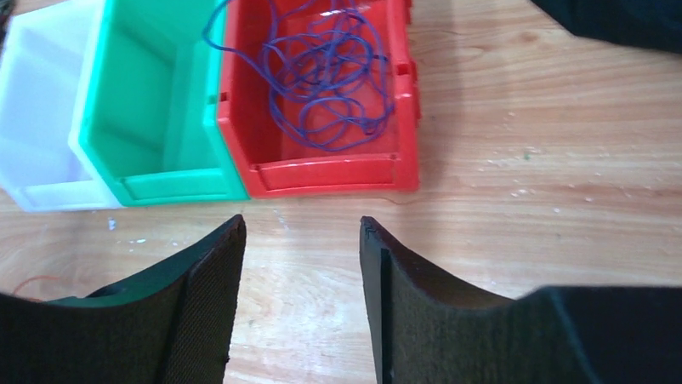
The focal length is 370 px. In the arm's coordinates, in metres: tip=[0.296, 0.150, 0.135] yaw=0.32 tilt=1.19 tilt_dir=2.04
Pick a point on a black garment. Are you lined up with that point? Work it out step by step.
Black garment: pixel (620, 9)
Where the gripper would land if lowered vertically: (367, 253)
Gap right in the image: about 0.163 m
Gap up in the image: about 0.132 m
Image right, in the arm's axes = (cos(yaw), sin(yaw)) = (cos(0.32), sin(0.32)) = (0.949, 0.315)
Image up, in the arm's axes = (-sin(yaw), cos(yaw)) = (-0.315, 0.949)
Move = gap right * image right + gap up * image up = 0.163 * (0.949, 0.315) + 0.132 * (-0.315, 0.949) = (0.113, 0.177) m
New position = tip + move = (0.296, 0.150) + (0.113, 0.177) = (0.409, 0.327) m
Distance to move = sqrt(0.113^2 + 0.177^2) = 0.210 m
Lined up (within 0.02 m)? 0.210 >= 0.02, so no
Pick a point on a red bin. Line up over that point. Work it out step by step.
Red bin: pixel (287, 169)
Where the gripper would land if lowered vertically: (367, 253)
Gap right in the image: about -0.042 m
Gap up in the image: about 0.053 m
Image right, in the arm's axes = (cos(yaw), sin(yaw)) = (cos(0.32), sin(0.32)) = (0.949, 0.315)
Image up, in the arm's axes = (-sin(yaw), cos(yaw)) = (-0.315, 0.949)
Move = gap right * image right + gap up * image up = -0.042 * (0.949, 0.315) + 0.053 * (-0.315, 0.949) = (-0.057, 0.037) m
New position = tip + move = (0.296, 0.150) + (-0.057, 0.037) = (0.239, 0.187) m
Distance to move = sqrt((-0.057)^2 + 0.037^2) = 0.068 m
Lined up already (within 0.02 m)? 0.068 >= 0.02, so no
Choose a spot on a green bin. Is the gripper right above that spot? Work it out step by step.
Green bin: pixel (152, 145)
Where the gripper would land if lowered vertically: (367, 253)
Gap right in the image: about -0.188 m
Gap up in the image: about 0.098 m
Image right, in the arm's axes = (cos(yaw), sin(yaw)) = (cos(0.32), sin(0.32)) = (0.949, 0.315)
Image up, in the arm's axes = (-sin(yaw), cos(yaw)) = (-0.315, 0.949)
Move = gap right * image right + gap up * image up = -0.188 * (0.949, 0.315) + 0.098 * (-0.315, 0.949) = (-0.209, 0.034) m
New position = tip + move = (0.296, 0.150) + (-0.209, 0.034) = (0.087, 0.184) m
Distance to move = sqrt((-0.209)^2 + 0.034^2) = 0.212 m
Lined up (within 0.02 m)? 0.212 >= 0.02, so no
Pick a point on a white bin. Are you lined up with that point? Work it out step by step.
White bin: pixel (34, 132)
Where the gripper would land if lowered vertically: (367, 253)
Gap right in the image: about -0.310 m
Gap up in the image: about 0.117 m
Image right, in the arm's axes = (cos(yaw), sin(yaw)) = (cos(0.32), sin(0.32)) = (0.949, 0.315)
Image up, in the arm's axes = (-sin(yaw), cos(yaw)) = (-0.315, 0.949)
Move = gap right * image right + gap up * image up = -0.310 * (0.949, 0.315) + 0.117 * (-0.315, 0.949) = (-0.331, 0.013) m
New position = tip + move = (0.296, 0.150) + (-0.331, 0.013) = (-0.035, 0.163) m
Distance to move = sqrt((-0.331)^2 + 0.013^2) = 0.331 m
Lined up (within 0.02 m)? 0.331 >= 0.02, so no
